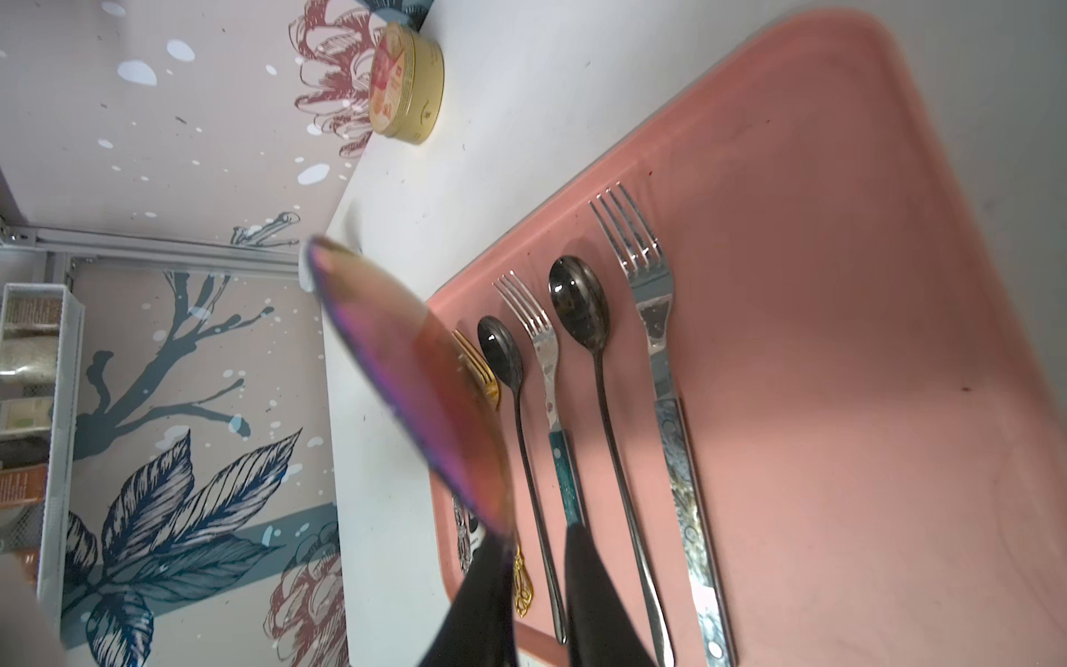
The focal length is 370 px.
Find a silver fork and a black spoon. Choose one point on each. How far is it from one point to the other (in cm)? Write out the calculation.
Silver fork: at (517, 295), depth ≈ 28.4 cm
Black spoon: at (494, 337), depth ≈ 27.3 cm
Difference in the image plane ≈ 3.3 cm
Depth difference = 28.4 − 27.3 = 1.1 cm
Total distance = √(difference in the image plane² + depth difference²) = √(3.3² + 1.1²) = 3.5 cm
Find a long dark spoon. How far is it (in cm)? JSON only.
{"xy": [576, 290], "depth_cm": 21.4}
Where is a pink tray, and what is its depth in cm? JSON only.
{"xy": [879, 438], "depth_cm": 13.4}
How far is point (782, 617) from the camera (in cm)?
15.7
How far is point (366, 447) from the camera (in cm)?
55.1
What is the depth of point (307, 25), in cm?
41.6
